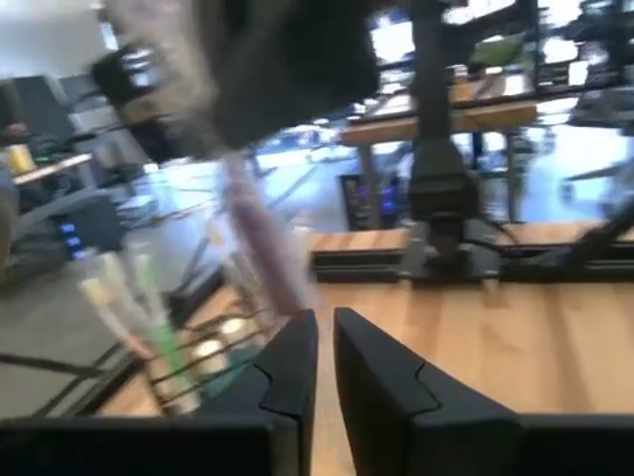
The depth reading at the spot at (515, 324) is 48.9 centimeters.
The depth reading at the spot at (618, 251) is 54.5 centimeters.
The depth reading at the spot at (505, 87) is 188.5 centimeters.
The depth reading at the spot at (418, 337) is 49.8 centimeters.
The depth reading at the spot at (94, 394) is 48.1 centimeters.
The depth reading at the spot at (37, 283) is 341.2 centimeters.
